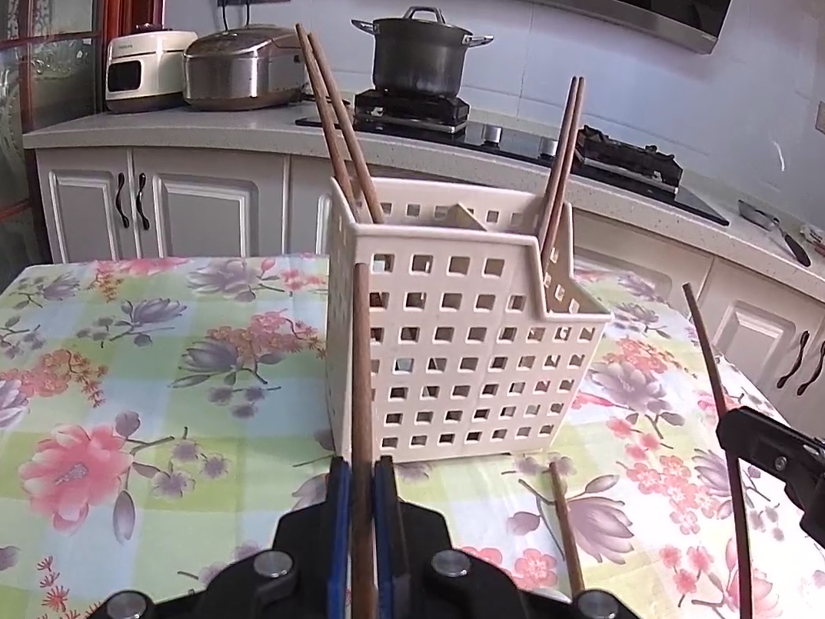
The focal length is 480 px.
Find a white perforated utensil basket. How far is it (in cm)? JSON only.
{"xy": [465, 343], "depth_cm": 22.8}
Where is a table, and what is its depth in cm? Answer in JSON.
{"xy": [81, 435], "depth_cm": 26.8}
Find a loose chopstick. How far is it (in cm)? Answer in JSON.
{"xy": [565, 527], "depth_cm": 24.4}
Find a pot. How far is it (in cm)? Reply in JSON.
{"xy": [419, 54], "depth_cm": 78.8}
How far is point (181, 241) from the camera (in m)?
0.945
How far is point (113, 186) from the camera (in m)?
0.914
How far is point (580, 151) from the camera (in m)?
0.824
